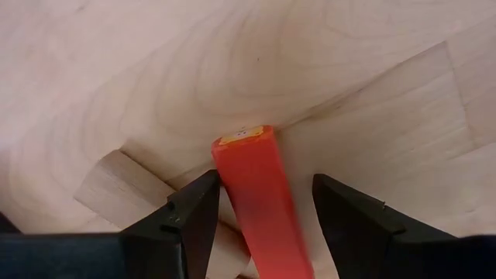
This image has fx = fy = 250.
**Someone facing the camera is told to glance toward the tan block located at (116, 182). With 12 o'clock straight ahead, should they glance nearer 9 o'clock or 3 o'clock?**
3 o'clock.

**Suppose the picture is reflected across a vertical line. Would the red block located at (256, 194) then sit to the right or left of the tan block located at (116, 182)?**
Left.

